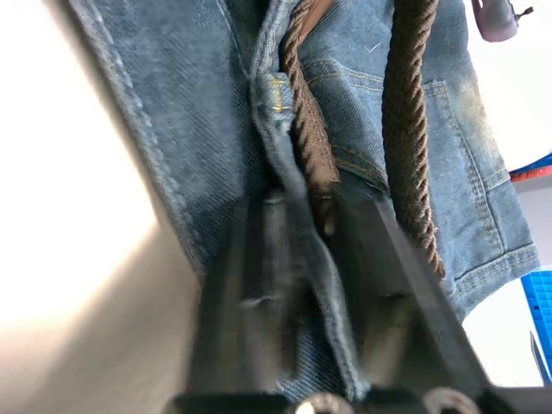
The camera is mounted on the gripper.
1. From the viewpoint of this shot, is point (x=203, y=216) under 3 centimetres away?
No
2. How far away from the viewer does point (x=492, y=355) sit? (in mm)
287 millimetres
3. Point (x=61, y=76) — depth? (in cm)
7.1 centimetres
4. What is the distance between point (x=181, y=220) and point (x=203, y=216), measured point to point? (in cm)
0.5 centimetres
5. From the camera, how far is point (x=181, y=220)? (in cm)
8.2 centimetres
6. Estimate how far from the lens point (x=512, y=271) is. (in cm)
26.4 centimetres
